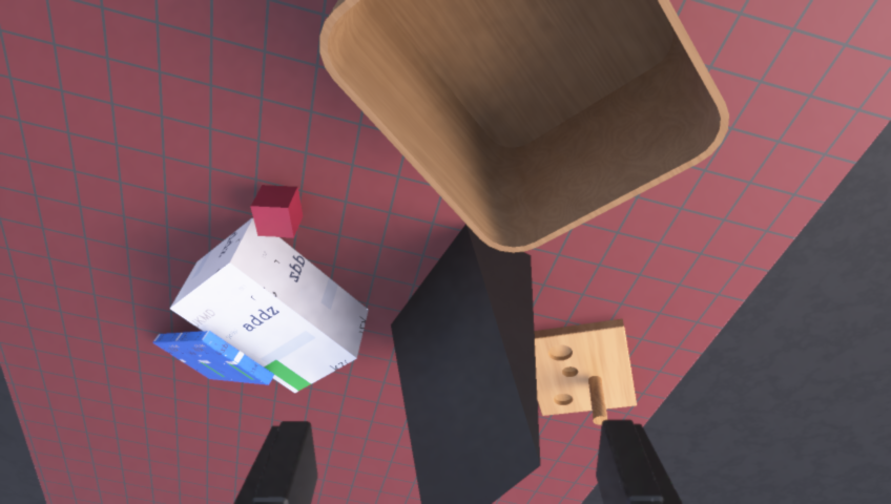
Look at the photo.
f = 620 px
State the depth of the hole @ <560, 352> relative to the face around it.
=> roughly 0.4 cm
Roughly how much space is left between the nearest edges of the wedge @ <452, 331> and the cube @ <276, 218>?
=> roughly 9.9 cm
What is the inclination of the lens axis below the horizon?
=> roughly 50°
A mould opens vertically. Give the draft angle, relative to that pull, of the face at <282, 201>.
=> roughly 0°
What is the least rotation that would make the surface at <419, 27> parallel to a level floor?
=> roughly 0°
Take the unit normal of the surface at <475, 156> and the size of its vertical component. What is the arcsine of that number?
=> roughly 0°
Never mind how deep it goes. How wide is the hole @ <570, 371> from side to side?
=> roughly 1.3 cm
